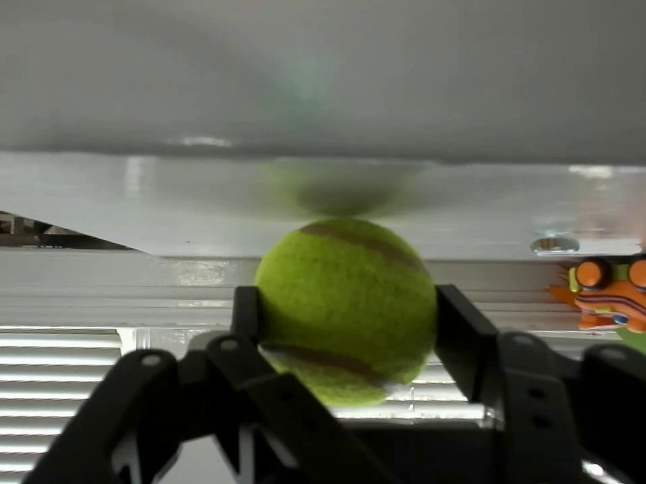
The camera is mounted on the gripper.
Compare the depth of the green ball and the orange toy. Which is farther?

The orange toy.

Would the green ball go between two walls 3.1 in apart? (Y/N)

Y.

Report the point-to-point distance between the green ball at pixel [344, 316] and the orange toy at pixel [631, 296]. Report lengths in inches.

Around 15.0 in.

